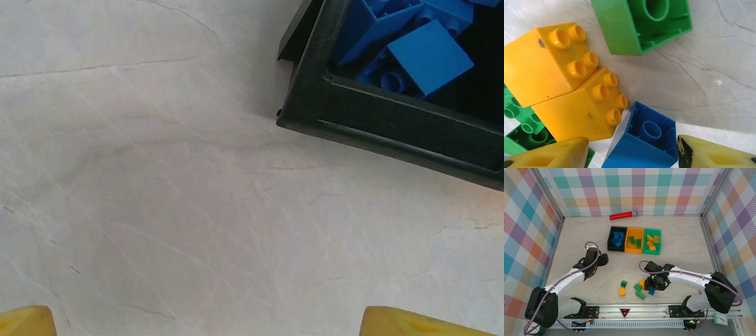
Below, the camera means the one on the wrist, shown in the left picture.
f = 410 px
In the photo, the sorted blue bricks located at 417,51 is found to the right of the gripper.
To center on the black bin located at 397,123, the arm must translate right.
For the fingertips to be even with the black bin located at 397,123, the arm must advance 4.0 inches.
